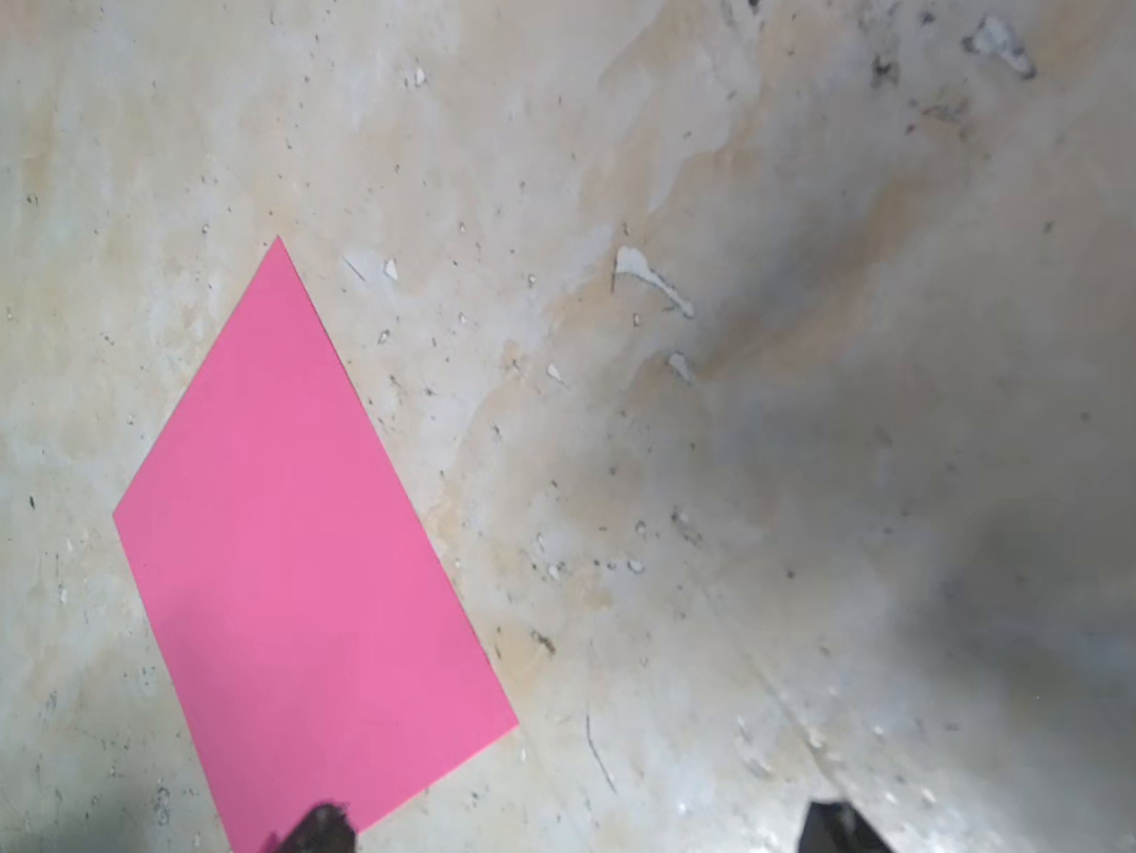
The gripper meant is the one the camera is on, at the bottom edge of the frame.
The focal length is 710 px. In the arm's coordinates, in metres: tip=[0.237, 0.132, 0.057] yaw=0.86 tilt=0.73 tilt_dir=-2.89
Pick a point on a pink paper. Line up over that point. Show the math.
Pink paper: at (341, 699)
Spot straight below the gripper: (718, 706)
Gap right in the picture ~ -0.113 m
Gap up in the picture ~ -0.027 m
Picture right, in the arm's axes = (cos(yaw), sin(yaw)) = (cos(0.86), sin(0.86)) = (0.652, 0.758)
Picture up, in the arm's axes = (-sin(yaw), cos(yaw)) = (-0.758, 0.652)
Move = gap right * picture right + gap up * picture up = -0.113 * (0.652, 0.758) + (-0.027) * (-0.758, 0.652) = (-0.053, -0.103) m
Target = tip + move = (0.237, 0.132) + (-0.053, -0.103) = (0.184, 0.029) m
Length of the move = sqrt((-0.053)**2 + (-0.103)**2) = 0.116 m
Lined up already (within 0.02 m)? 0.116 >= 0.02, so no
